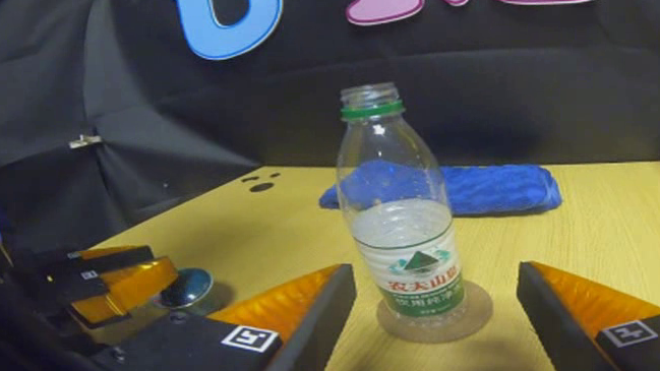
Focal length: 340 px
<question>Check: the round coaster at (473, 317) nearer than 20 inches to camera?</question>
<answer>yes</answer>
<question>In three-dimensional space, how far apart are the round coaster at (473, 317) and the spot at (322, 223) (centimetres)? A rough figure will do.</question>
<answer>29 centimetres</answer>
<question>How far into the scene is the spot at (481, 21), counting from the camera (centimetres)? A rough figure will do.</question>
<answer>42 centimetres</answer>
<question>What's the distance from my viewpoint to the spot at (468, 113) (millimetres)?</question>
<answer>509 millimetres</answer>
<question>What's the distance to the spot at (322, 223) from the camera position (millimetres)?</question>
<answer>485 millimetres</answer>
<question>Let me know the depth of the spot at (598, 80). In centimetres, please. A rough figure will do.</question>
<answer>37 centimetres</answer>
